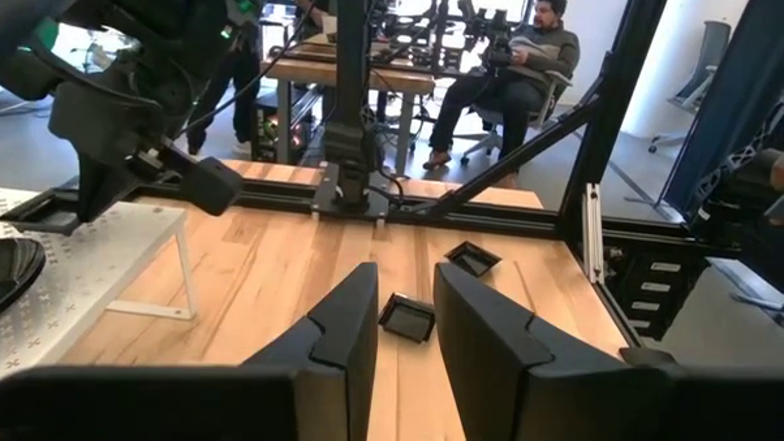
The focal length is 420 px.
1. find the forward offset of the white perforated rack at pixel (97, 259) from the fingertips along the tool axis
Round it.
21 centimeters.
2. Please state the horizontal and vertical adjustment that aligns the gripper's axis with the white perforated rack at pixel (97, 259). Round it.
Left: 23 centimeters / down: 10 centimeters.
